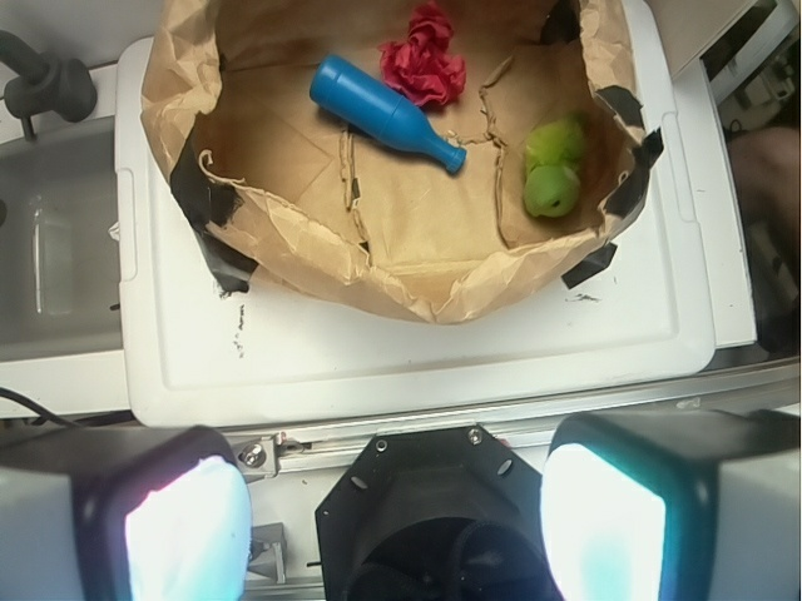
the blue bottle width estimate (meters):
0.032
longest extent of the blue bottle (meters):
0.114
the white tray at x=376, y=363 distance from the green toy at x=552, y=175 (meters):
0.165
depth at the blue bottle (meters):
0.266
